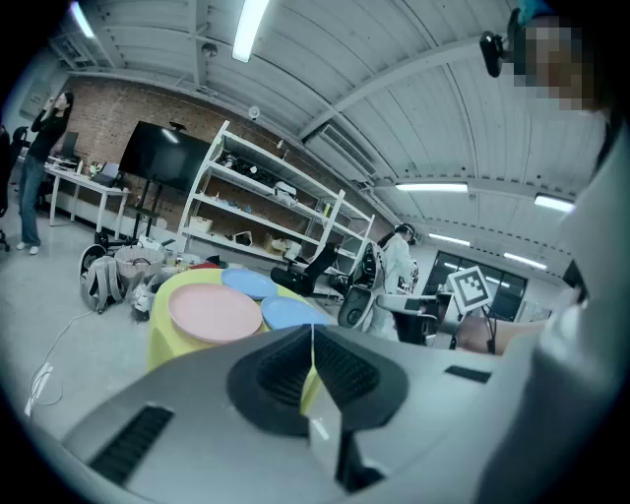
Q: Determine whether the pink plate is positioned at a distance of less than 70 cm from the camera. (Y/N)
A: Y
Q: What's the length of the vector from the point at <275, 256> to the point at <320, 155> in cm? No need to be exact.
A: 199 cm
Q: How far off is the point at <268, 210> from whoever took this picture in cm? No need to be exact.
A: 247 cm
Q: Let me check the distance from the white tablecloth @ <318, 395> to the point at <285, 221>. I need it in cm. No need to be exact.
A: Not visible
